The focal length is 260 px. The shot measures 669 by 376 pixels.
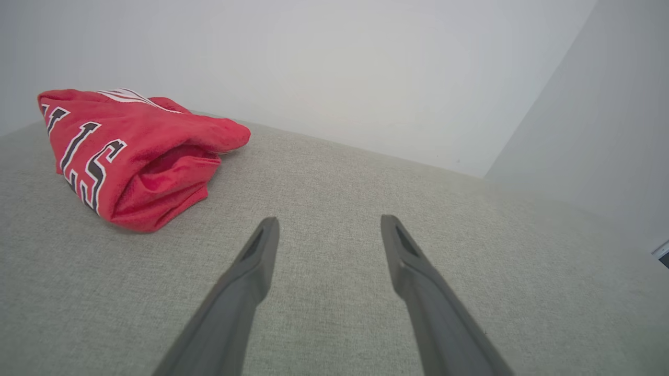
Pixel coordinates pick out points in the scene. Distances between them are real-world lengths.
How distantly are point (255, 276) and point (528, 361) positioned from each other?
0.25m

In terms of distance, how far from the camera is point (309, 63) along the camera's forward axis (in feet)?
1.84

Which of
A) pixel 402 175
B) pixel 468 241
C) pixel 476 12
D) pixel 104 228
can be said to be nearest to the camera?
pixel 104 228

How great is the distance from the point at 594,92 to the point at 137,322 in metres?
0.93

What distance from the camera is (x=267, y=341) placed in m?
0.17

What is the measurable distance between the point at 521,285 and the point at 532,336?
0.173 feet

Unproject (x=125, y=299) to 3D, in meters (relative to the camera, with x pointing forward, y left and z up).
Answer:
(0.173, 0.143, -0.084)

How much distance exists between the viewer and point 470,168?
0.71 metres

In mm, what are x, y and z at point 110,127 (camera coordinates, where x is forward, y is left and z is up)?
(212, 187, 44)

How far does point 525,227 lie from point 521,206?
0.193 feet

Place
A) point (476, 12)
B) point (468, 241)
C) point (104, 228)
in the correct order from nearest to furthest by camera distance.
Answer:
1. point (104, 228)
2. point (468, 241)
3. point (476, 12)

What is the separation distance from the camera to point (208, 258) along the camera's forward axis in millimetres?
209

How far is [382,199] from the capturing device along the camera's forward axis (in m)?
0.32

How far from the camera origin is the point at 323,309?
0.20m

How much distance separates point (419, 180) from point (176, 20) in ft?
1.83

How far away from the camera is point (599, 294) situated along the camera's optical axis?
0.27m

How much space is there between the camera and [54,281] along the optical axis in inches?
6.71

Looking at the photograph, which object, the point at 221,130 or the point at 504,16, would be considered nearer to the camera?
the point at 221,130

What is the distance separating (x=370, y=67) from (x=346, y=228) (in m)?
0.43

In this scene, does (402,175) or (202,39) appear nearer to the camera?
(402,175)

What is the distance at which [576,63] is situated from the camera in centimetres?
57.0

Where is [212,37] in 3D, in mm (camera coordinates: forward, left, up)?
(523, 245, 293)

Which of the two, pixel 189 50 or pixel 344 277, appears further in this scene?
pixel 189 50
